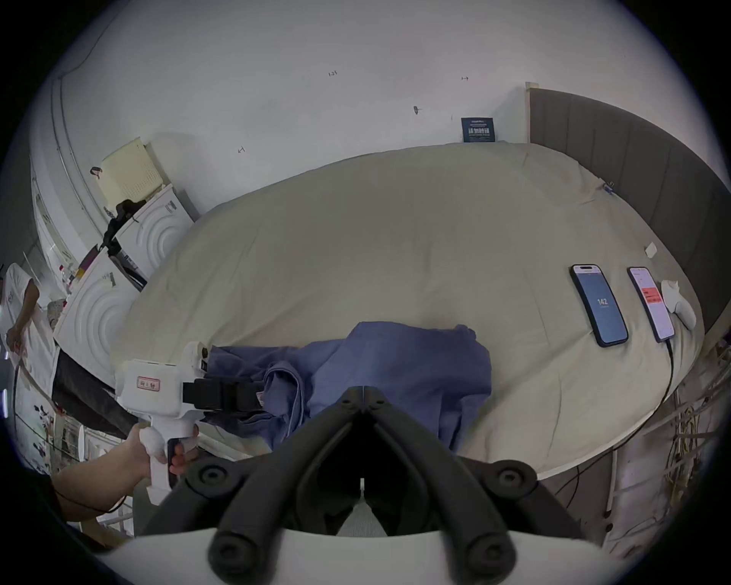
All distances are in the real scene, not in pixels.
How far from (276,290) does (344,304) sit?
155mm

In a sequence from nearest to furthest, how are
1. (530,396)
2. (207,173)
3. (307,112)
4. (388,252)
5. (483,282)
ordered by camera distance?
(530,396)
(483,282)
(388,252)
(307,112)
(207,173)

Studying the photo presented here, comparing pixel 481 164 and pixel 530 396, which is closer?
pixel 530 396

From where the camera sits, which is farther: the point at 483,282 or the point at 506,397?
the point at 483,282

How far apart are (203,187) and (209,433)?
5.192ft

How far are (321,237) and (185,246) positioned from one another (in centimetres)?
87.7

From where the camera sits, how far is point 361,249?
409 mm

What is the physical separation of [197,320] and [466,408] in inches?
21.56

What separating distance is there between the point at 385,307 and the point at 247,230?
0.59 metres

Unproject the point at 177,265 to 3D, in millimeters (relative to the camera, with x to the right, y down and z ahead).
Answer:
(-812, -118, 698)

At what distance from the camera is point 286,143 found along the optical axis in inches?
37.14

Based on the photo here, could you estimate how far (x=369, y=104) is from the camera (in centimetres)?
78.6

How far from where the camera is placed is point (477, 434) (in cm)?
17.8

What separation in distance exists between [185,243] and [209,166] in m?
0.58

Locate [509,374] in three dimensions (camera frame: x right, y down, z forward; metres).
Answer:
(0.169, 0.096, 0.207)

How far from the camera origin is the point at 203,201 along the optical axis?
120.3 centimetres

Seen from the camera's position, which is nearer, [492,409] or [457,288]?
[492,409]

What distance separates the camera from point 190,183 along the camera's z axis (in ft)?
3.54

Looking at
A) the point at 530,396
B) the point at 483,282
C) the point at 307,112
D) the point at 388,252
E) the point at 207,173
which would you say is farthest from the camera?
the point at 207,173

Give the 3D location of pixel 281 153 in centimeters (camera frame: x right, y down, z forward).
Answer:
(-47.3, -77.8, 98.9)

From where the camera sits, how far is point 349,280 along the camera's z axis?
0.36 metres

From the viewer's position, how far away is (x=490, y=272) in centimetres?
30.3

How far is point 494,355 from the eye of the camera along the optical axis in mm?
227
